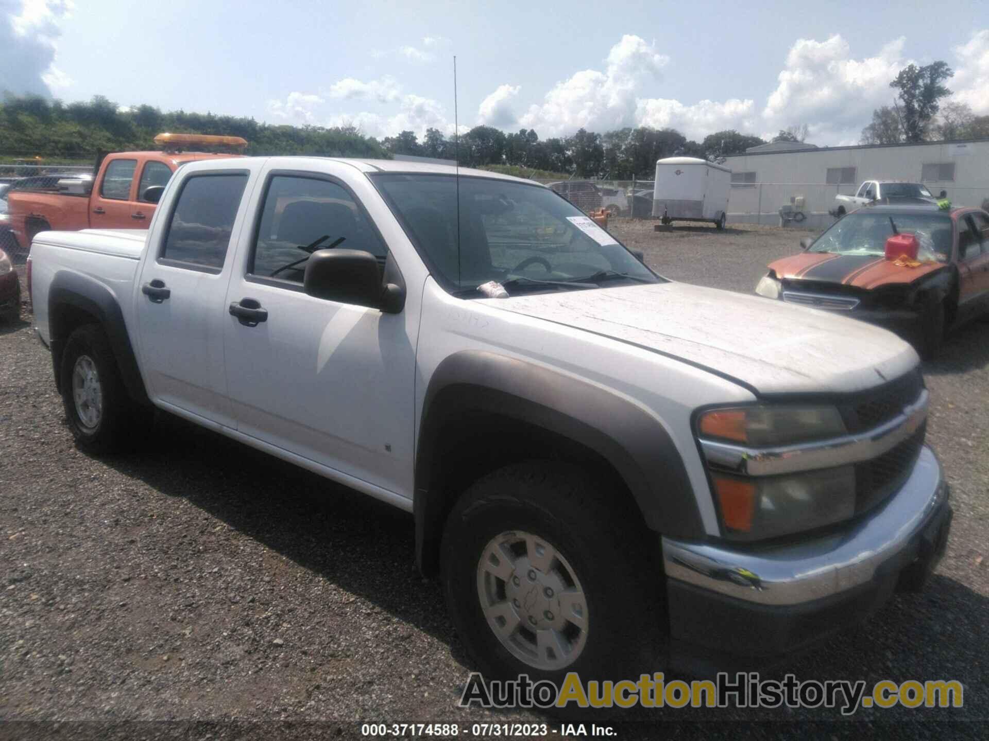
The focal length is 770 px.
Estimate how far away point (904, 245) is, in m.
7.852
